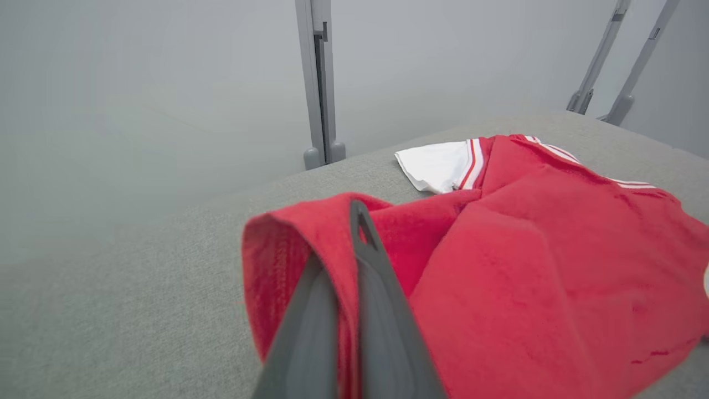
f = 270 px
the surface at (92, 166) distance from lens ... 46.2 centimeters
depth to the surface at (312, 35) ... 51.8 centimeters
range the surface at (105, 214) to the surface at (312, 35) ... 53.0 centimeters
